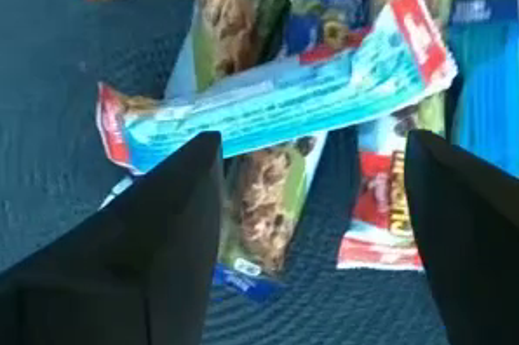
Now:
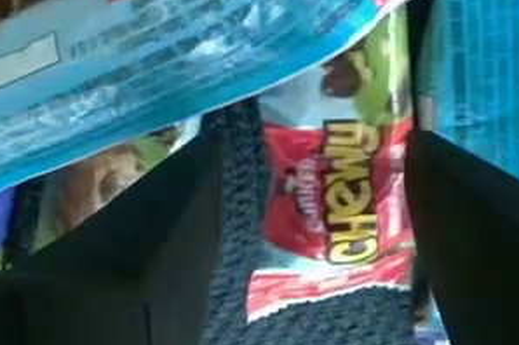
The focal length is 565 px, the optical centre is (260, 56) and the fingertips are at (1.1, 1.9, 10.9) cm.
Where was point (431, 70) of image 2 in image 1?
[456, 131]
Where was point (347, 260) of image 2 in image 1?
[400, 234]
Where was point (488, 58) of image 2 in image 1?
[488, 126]
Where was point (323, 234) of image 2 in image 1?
[387, 214]
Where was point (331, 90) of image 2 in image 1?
[399, 132]
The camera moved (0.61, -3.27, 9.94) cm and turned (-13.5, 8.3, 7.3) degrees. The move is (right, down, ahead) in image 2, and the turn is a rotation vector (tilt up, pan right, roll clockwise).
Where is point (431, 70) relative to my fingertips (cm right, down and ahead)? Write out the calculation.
In image 1: (456, 131)
Lens distortion: small
With the camera's turn undone = (456, 131) rotated by (13.5, -8.3, -7.3) degrees = (367, -22)
Shift in y = -22 - 70 = -92 px
Pixels from centre = -22 - 56 = -78 px
Depth = (focal length · move down - pixels from centre · move ahead) / shift = (565 · (-3.27) - (-78) · 9.94) / (-92) = (-1847.55 - (-775.32)) / (-92) = -1072.23 / (-92) = 11.7 cm
Right of the camera = (x - centre x) · depth / focal length = (431 - 260) · 11.7 / 565 = 3.5 cm
Down from the camera = (y - centre y) · depth / focal length = (70 - 56) · 11.7 / 565 = 0.3 cm
Offset = (right, down, depth) - fingertips = (3.5, 0.3, 11.7) - (1.1, 1.9, 10.9) = (2.4, -1.6, 0.8) cm
Between the fingers? maybe
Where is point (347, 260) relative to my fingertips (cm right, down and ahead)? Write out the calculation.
In image 1: (400, 234)
Lens distortion: small
With the camera's turn undone = (400, 234) rotated by (13.5, -8.3, -7.3) degrees = (323, 80)
Shift in y = 80 - 260 = -180 px
Pixels from centre = 80 - 56 = 24 px
Depth = (focal length · move down - pixels from centre · move ahead) / shift = (565 · (-3.27) - 24 · 9.94) / (-180) = (-1847.55 - 238.56) / (-180) = -2086.11 / (-180) = 11.6 cm
Right of the camera = (x - centre x) · depth / focal length = (347 - 260) · 11.6 / 565 = 1.8 cm
Down from the camera = (y - centre y) · depth / focal length = (260 - 56) · 11.6 / 565 = 4.2 cm
Offset = (right, down, depth) - fingertips = (1.8, 4.2, 11.6) - (1.1, 1.9, 10.9) = (0.7, 2.3, 0.7) cm
Between the fingers? no
